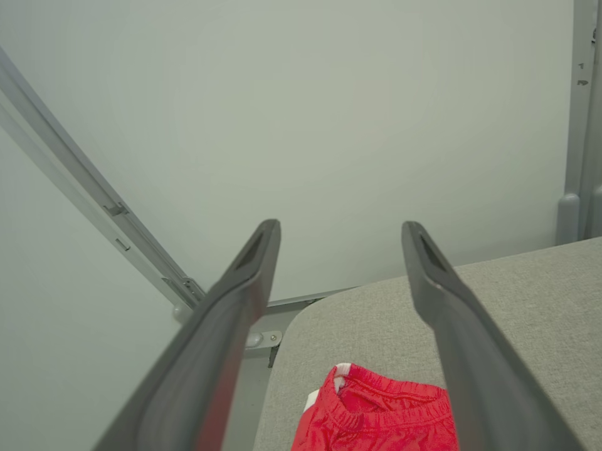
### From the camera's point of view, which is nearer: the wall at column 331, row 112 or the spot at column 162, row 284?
the wall at column 331, row 112

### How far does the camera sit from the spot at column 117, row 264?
70.4 centimetres

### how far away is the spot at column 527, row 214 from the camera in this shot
60.4 centimetres

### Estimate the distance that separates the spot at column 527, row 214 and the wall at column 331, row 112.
46.9 centimetres

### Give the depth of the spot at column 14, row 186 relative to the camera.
54.2 centimetres

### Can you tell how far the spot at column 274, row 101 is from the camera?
55.6 centimetres

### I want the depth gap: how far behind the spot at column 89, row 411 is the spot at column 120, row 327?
9.6 centimetres

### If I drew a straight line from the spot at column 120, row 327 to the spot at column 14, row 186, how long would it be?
33.0 centimetres

